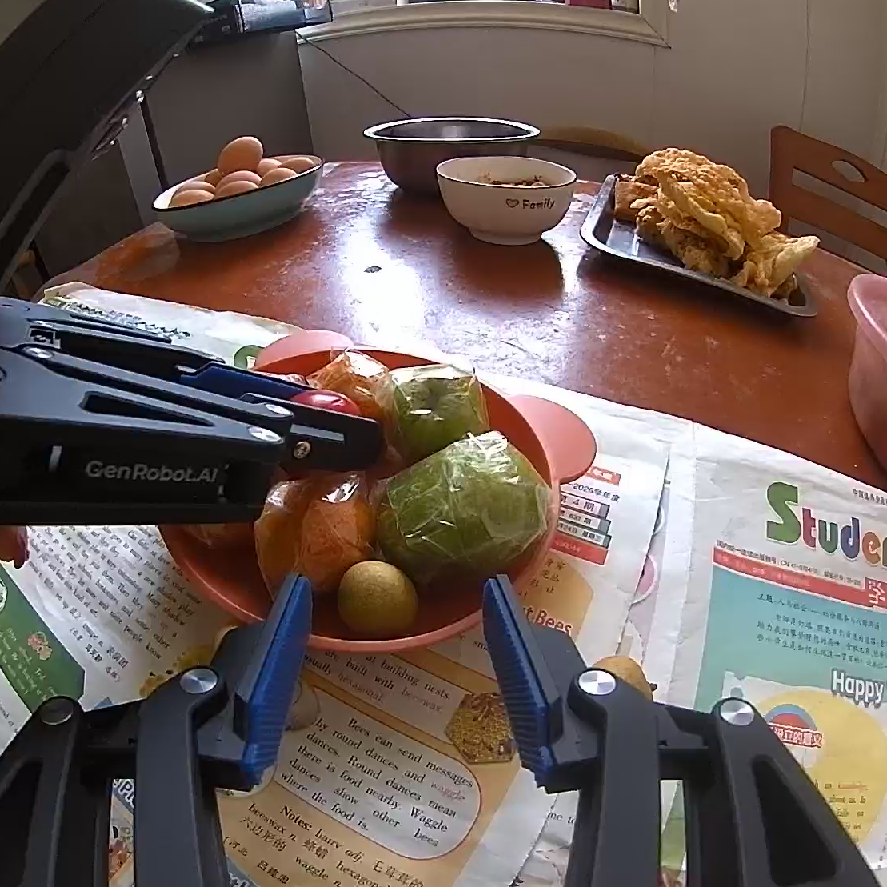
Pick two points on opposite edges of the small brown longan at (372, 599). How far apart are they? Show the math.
Actual size ≈ 2.4 cm
Edge pixels: (336, 599), (417, 599)
Size in pixels = 417 − 336 = 81 px
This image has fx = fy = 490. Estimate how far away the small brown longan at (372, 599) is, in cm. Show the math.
Depth = focal length × actual size ÷ size in pixels = 490 × 2.4 ÷ 81 = 14.5 cm
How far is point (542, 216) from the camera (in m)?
0.32
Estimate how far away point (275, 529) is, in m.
0.14
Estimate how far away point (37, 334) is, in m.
0.10
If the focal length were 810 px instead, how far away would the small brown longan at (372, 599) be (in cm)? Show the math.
Depth = focal length × actual size ÷ size in pixels = 810 × 2.4 ÷ 81 = 24.0 cm
